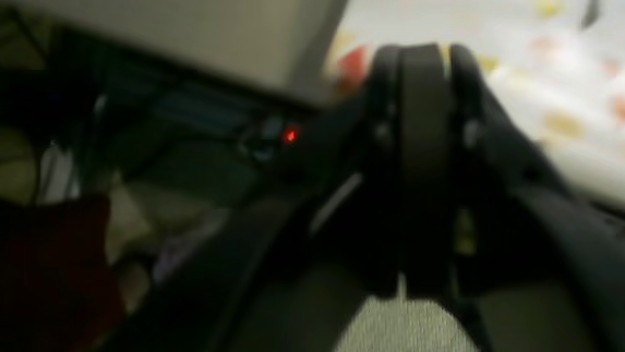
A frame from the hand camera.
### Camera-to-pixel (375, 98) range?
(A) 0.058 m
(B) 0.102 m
(B) 0.102 m

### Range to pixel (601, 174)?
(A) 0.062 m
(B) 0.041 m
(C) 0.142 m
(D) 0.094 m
(C) 0.142 m

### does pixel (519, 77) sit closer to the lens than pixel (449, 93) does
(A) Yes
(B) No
(B) No

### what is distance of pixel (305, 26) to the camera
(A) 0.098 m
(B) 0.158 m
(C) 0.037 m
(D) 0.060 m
(B) 0.158 m

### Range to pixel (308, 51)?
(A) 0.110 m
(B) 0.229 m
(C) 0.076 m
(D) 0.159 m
(D) 0.159 m

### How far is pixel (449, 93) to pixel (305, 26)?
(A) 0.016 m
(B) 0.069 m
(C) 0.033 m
(B) 0.069 m

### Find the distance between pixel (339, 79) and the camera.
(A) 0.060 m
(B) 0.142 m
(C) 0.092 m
(B) 0.142 m

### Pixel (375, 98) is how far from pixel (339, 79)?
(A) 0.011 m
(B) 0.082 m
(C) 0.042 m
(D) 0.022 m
(C) 0.042 m

